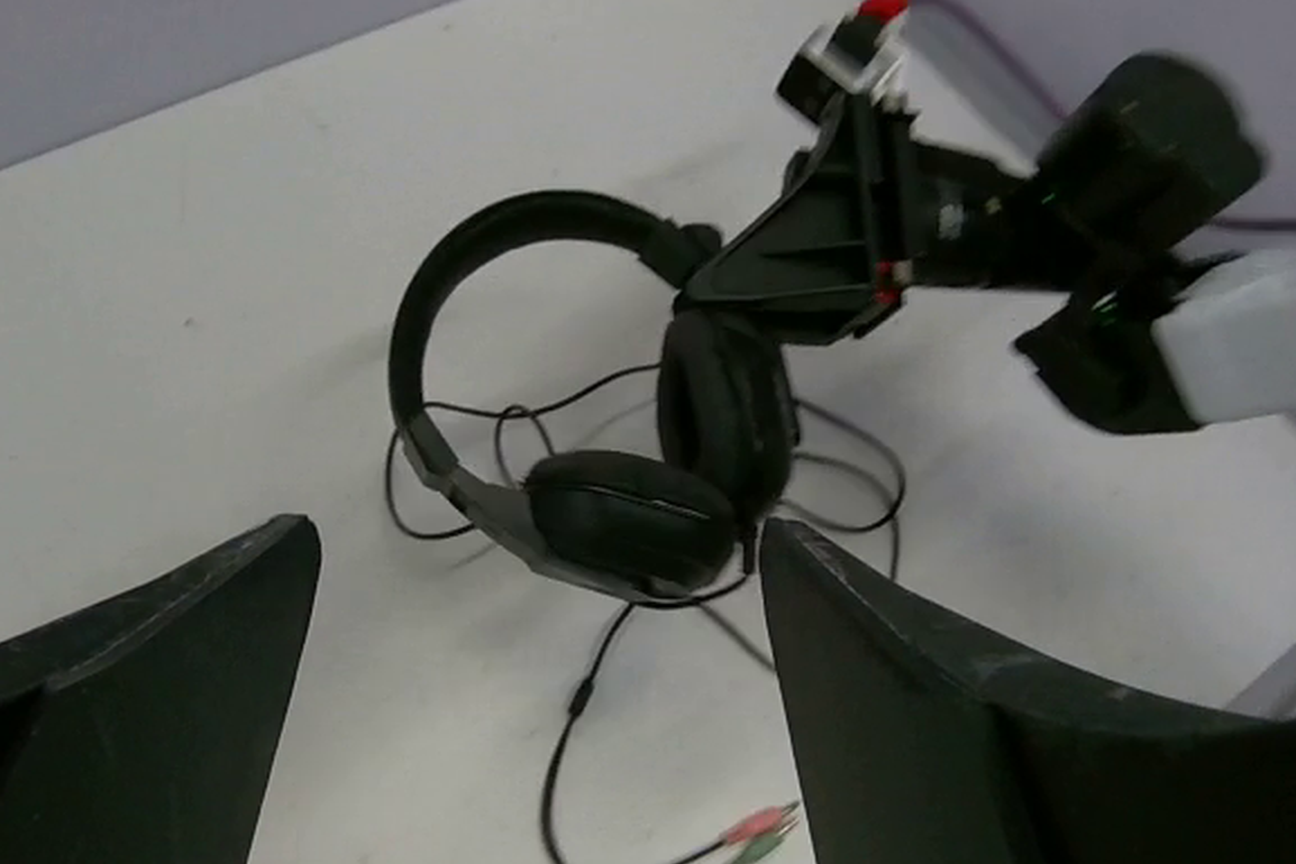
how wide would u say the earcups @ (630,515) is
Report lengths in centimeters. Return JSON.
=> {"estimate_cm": 4.6}
